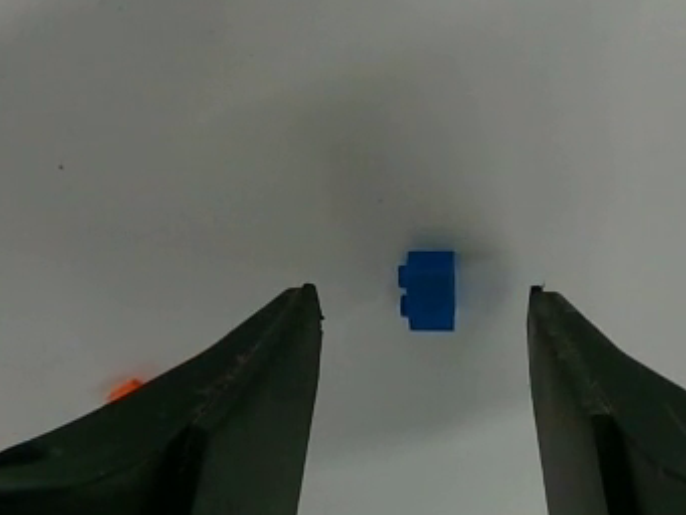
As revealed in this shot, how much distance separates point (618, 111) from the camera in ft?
0.455

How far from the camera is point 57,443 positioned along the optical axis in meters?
0.082

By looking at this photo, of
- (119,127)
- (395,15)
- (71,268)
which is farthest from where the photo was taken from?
(71,268)

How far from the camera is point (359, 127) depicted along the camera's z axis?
0.493ft

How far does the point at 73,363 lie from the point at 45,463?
13.4 cm

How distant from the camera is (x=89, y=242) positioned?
0.178 meters

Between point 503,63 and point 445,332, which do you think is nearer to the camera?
point 503,63

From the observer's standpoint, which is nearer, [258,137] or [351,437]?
[258,137]

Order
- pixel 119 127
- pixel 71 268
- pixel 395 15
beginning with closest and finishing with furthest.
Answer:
pixel 395 15
pixel 119 127
pixel 71 268

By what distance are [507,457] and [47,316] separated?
0.380 feet

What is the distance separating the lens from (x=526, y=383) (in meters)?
0.183

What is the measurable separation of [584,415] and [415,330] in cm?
9.5

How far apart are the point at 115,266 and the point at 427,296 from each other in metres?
0.069

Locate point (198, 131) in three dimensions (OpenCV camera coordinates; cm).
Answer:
(-2.8, -2.5, 15.7)

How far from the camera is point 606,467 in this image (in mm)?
73

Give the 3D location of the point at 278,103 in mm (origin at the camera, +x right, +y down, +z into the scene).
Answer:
(-12, -29, 150)

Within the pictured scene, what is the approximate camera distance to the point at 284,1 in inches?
5.42

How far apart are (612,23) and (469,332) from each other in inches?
3.00

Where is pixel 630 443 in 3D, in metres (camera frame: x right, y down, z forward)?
(0.027, 0.017, 0.072)

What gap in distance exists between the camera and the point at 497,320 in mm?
173

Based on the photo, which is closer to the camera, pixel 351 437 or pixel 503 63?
pixel 503 63

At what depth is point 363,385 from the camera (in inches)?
7.54
